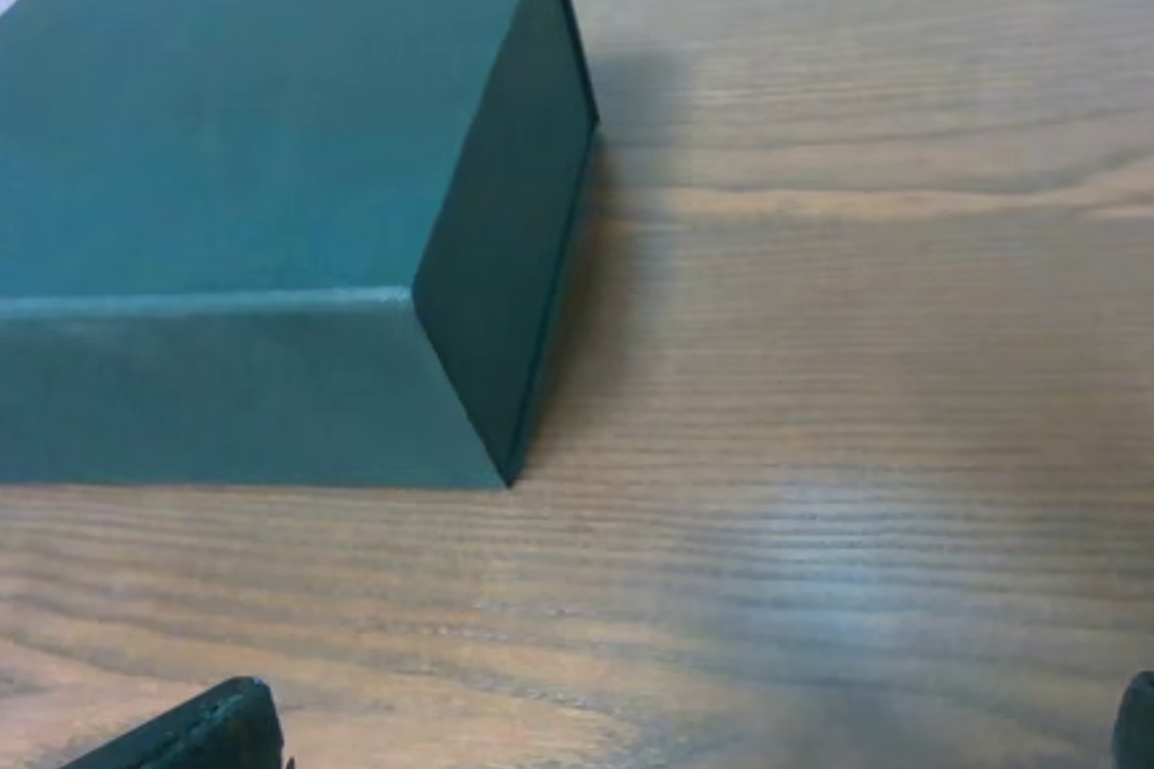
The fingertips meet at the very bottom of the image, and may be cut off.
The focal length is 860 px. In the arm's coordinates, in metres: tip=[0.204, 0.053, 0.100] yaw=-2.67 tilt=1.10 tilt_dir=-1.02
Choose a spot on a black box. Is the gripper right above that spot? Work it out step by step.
Black box: pixel (210, 205)
Where the gripper would land: below the picture
Offset right in the picture ≈ -0.129 m
Offset up in the picture ≈ 0.149 m
Picture right, in the arm's axes = (cos(yaw), sin(yaw)) = (cos(-2.67), sin(-2.67)) = (-0.891, -0.454)
Picture up, in the arm's axes = (-sin(yaw), cos(yaw)) = (0.454, -0.891)
Move = offset right × picture right + offset up × picture up = -0.129 × (-0.891, -0.454) + 0.149 × (0.454, -0.891) = (0.183, -0.074) m
Target = tip + move = (0.204, 0.053) + (0.183, -0.074) = (0.387, -0.021) m
Distance to move = √(0.183² + (-0.074)²) = 0.197 m
Lined up (within 0.02 m)? 0.197 ≥ 0.02, so no
